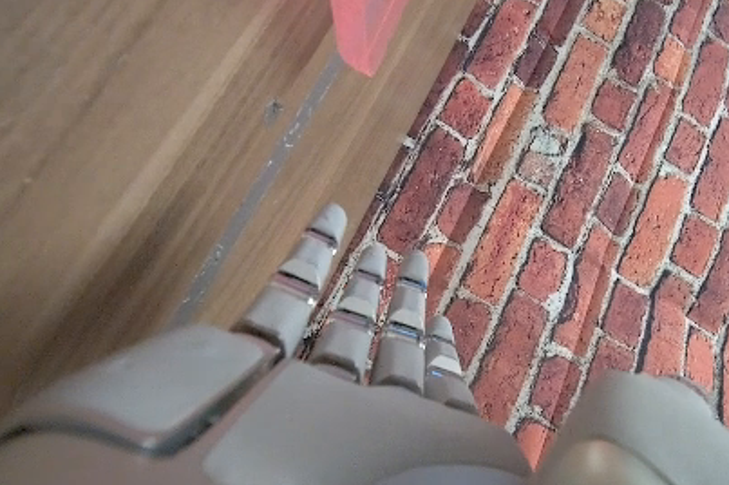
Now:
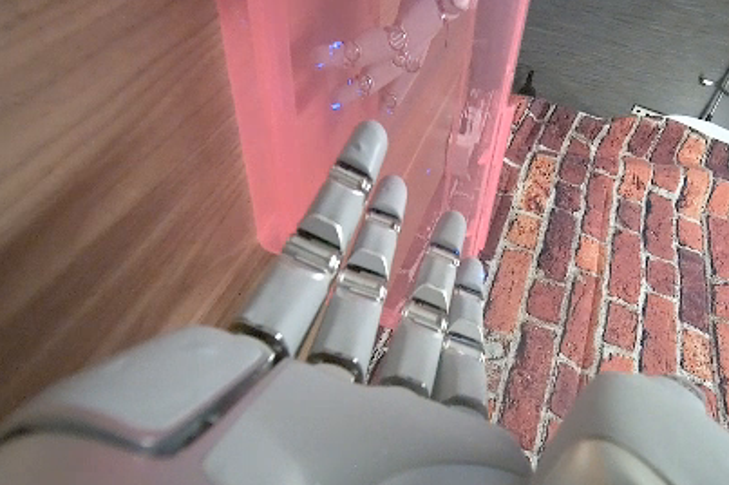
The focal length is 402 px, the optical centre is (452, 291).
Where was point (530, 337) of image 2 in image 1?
[590, 140]
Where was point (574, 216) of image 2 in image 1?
[664, 10]
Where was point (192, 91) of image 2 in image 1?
out of view
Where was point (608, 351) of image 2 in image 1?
[666, 170]
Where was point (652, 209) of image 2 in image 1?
out of view
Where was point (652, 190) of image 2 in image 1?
out of view
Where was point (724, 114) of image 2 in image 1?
out of view
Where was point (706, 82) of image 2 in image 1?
out of view
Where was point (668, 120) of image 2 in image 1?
out of view
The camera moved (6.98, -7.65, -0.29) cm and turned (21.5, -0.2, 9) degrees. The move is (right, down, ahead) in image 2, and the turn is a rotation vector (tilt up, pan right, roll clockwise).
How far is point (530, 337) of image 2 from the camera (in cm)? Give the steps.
Match in image 1: (590, 140)
Lens distortion: small, but non-square pixels can throw off triangulation
Depth ≈ 67.7 cm
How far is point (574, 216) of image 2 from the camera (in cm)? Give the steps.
Match in image 1: (664, 10)
Lens distortion: small, but non-square pixels can throw off triangulation
Depth ≈ 85.7 cm
